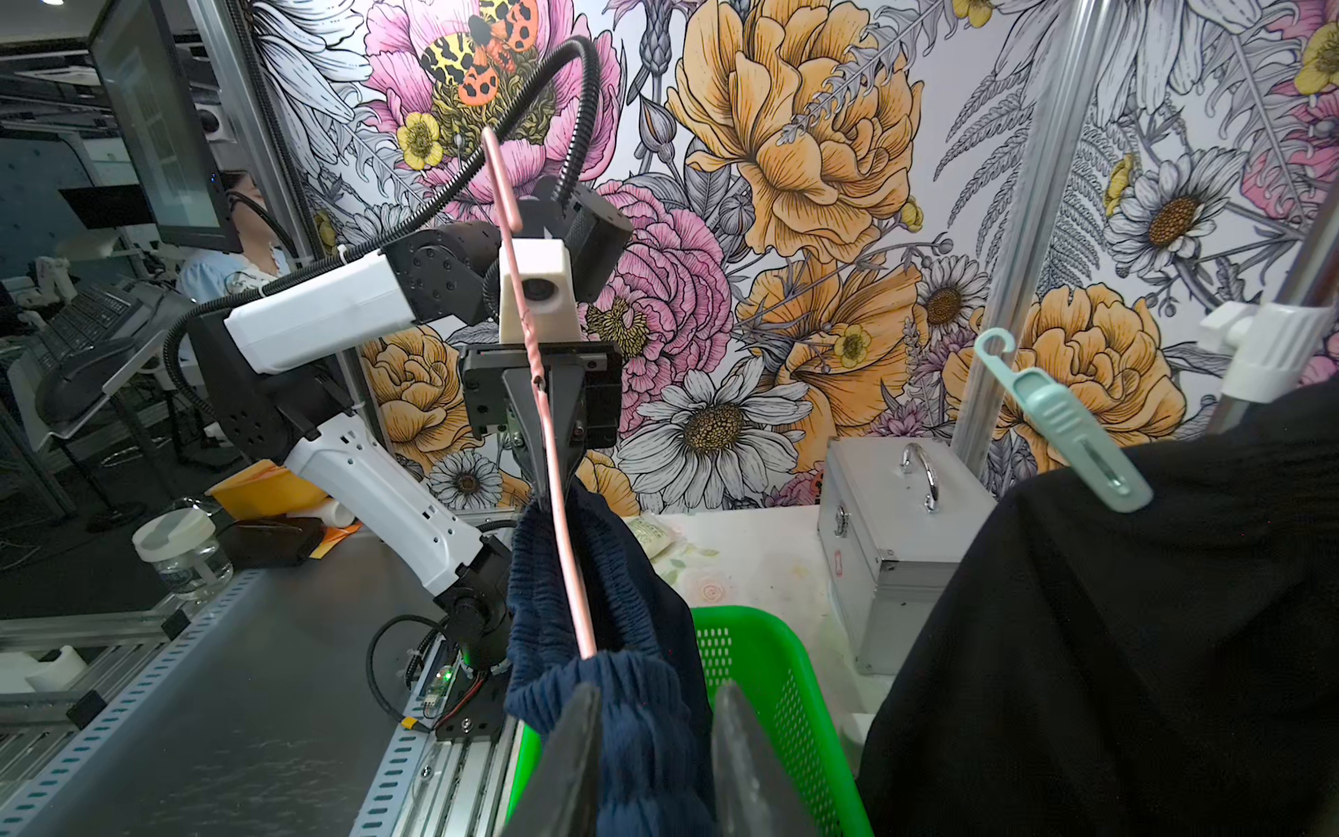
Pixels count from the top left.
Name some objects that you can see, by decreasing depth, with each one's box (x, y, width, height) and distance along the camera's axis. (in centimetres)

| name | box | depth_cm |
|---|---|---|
| clear plastic jar | [133, 507, 101, 95] | 66.6 |
| silver metal case | [818, 437, 176, 237] | 52.0 |
| black monitor | [90, 0, 151, 252] | 51.3 |
| green plastic basket | [508, 606, 364, 231] | 49.9 |
| mint green plastic clip | [974, 328, 179, 185] | 16.4 |

